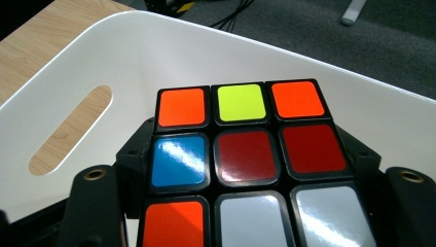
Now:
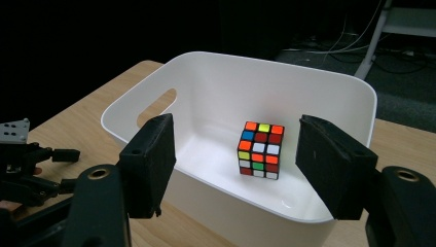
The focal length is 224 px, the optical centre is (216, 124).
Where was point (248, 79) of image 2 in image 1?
[246, 75]
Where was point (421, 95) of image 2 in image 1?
[420, 27]
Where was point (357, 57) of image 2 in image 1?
out of view
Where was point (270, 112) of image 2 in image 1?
hidden
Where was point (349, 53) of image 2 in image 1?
out of view
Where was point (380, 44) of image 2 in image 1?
out of view
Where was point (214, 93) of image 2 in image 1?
[182, 83]
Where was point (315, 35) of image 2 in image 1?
out of view
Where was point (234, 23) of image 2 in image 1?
out of view
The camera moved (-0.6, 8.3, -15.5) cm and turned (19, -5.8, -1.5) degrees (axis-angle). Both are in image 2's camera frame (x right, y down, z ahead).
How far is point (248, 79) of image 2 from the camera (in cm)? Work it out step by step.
In image 1: (246, 75)
Lens distortion: small
Corrected for the turn = (246, 75) rotated by (-19, 5.8, 1.5) degrees = (269, 151)
Disparity in y = 151 − 79 = 72 px
Pixels from centre = 151 − 124 = 27 px
Depth = (focal length × move down − pixels from centre × move ahead) / disparity = (224 × 8.3 − 27 × (-15.5)) / 72 = (1859.2 − (-418.5)) / 72 = 2277.7 / 72 = 31.6 cm
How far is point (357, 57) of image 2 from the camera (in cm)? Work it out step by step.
In image 1: out of view, so can't triangulate
Depth by eye ≈ 166.8 cm
